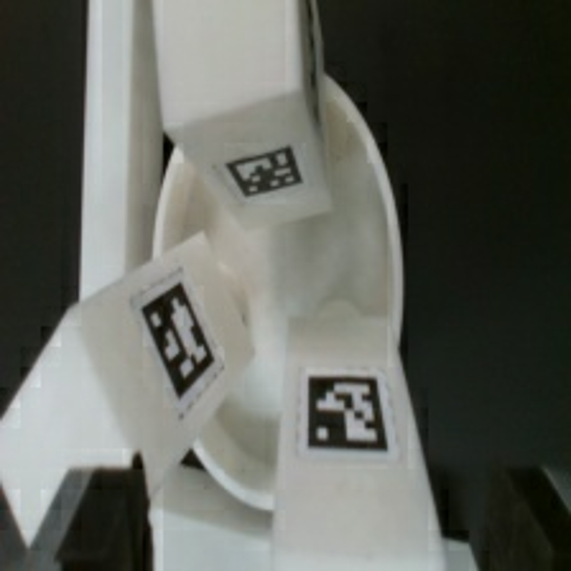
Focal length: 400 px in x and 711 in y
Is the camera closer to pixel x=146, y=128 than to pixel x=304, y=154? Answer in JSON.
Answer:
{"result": false}
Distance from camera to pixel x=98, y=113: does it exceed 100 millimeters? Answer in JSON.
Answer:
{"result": true}
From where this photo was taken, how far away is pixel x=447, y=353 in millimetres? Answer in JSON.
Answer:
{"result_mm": 177}
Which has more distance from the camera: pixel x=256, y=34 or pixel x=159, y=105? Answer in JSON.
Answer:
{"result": "pixel x=159, y=105"}
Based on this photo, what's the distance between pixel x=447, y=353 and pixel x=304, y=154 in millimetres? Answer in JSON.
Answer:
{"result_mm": 97}
